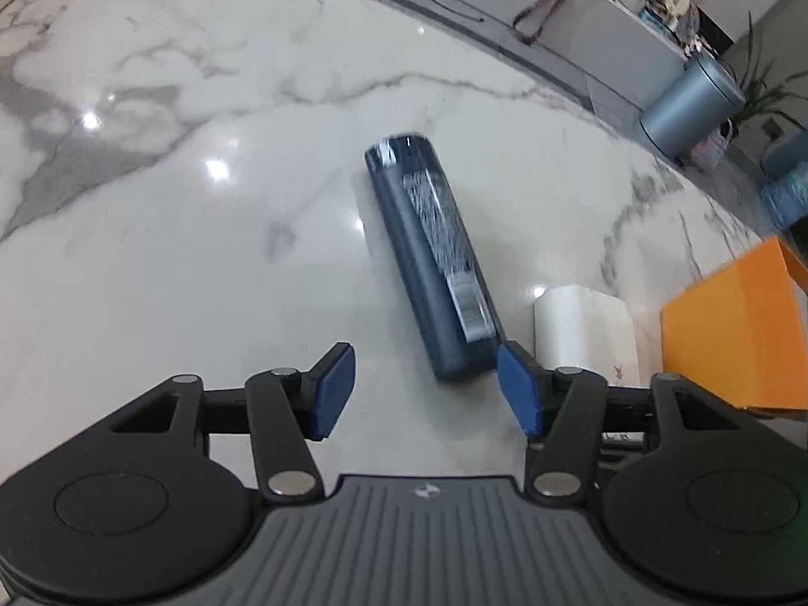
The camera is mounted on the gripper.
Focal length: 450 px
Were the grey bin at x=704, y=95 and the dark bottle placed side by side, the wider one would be the grey bin.
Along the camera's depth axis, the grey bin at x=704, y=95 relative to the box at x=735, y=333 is farther.
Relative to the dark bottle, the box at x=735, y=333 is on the right in the image.
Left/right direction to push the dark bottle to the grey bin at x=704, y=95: right.
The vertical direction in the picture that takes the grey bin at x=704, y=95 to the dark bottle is down.
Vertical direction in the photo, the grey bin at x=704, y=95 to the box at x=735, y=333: down.
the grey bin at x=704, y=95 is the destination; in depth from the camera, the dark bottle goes farther
